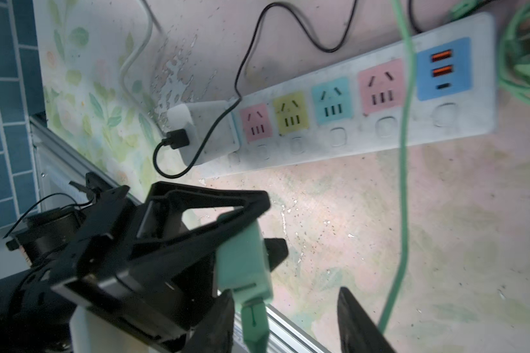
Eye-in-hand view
Gripper fingertips to the white adapter at x=192, y=117, straight line: more than 12 in?
A) No
B) Yes
A

Toward which side of the frame must the white adapter at x=192, y=117 be moved to get to the white power strip at x=332, y=113? Choose left or right.
A) right
B) left
A

